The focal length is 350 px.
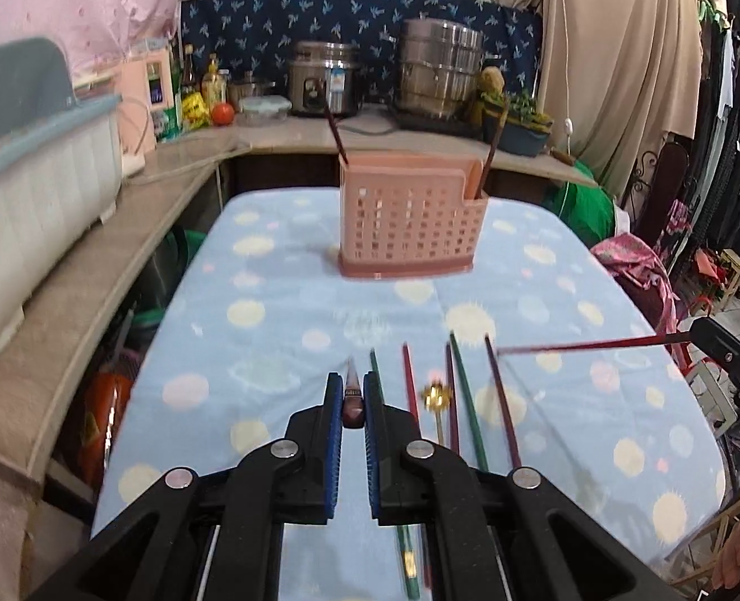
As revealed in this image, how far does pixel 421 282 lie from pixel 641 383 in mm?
327

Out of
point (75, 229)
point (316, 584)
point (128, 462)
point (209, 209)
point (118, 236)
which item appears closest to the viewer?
point (316, 584)

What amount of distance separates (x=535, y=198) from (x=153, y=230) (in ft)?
3.60

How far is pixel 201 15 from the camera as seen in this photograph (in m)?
0.86

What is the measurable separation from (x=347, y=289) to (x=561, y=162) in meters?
1.02

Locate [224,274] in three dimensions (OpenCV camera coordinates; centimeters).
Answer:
(-19.1, -3.4, 42.4)

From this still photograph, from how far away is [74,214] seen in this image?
0.963ft

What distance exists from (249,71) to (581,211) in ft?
4.43

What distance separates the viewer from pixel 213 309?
37.4 centimetres

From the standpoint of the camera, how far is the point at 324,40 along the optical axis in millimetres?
1023

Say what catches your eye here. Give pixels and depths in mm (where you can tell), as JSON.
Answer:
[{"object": "dark maroon chopstick", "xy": [353, 405]}, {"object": "blue spotted tablecloth", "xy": [268, 321], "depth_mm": 369}, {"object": "red chopstick", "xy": [592, 345]}, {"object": "rice cooker", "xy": [324, 78], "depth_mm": 893}, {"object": "pink perforated basket", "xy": [411, 220], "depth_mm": 398}, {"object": "steel pot", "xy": [439, 75], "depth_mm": 844}]

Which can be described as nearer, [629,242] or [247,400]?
[247,400]

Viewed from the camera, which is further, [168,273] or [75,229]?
[168,273]

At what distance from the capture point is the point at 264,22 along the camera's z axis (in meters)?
0.94

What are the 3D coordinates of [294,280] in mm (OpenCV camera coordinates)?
(-96, -25, 427)

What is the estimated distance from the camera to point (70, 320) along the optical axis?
0.25m

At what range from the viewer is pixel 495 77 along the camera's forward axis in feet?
3.16

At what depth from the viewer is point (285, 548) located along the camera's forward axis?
198mm
